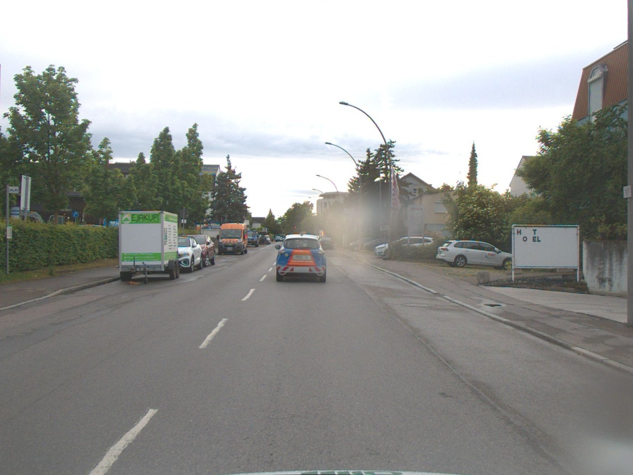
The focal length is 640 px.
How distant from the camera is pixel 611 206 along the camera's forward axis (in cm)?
2329

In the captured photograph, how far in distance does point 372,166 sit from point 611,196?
5437 cm

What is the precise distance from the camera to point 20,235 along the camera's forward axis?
68.7 ft

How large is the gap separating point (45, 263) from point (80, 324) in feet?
43.9

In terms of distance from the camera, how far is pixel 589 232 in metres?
25.3

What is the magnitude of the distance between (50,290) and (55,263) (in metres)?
7.69

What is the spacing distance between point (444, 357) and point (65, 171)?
2093 centimetres

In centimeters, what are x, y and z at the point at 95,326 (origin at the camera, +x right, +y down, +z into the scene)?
(-382, 146, 1106)

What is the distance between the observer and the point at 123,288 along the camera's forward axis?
18881mm

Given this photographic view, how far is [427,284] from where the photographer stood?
2197 centimetres

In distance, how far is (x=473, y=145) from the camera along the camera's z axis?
73.9 metres

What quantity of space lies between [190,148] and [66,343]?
157 feet

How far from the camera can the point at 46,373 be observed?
7337mm

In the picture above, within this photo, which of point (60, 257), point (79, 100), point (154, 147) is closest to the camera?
point (60, 257)

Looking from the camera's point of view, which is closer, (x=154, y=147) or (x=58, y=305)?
(x=58, y=305)

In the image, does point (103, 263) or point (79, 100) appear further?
point (103, 263)

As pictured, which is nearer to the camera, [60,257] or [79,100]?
[60,257]

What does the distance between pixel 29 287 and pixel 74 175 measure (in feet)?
27.3

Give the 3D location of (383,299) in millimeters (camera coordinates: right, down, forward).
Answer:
(1703, 1488, 16091)

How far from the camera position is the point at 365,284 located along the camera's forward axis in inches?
819

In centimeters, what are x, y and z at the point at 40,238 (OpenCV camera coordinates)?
(-979, 4, 2269)

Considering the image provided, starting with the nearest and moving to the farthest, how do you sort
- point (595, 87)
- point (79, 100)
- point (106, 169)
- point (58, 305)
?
point (58, 305) < point (79, 100) < point (106, 169) < point (595, 87)

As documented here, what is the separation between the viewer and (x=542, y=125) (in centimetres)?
3068
